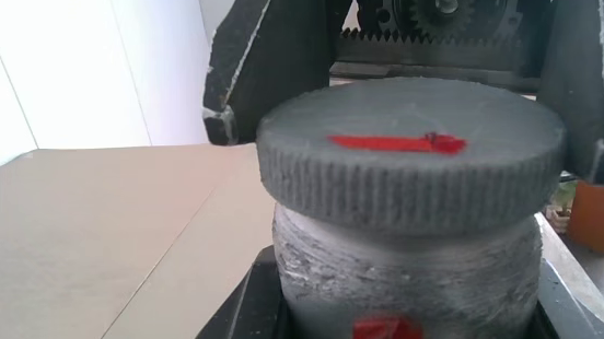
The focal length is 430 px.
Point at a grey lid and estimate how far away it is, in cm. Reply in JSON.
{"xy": [471, 199], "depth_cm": 5.2}
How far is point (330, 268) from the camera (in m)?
0.060
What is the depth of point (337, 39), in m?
0.113
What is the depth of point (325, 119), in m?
0.063
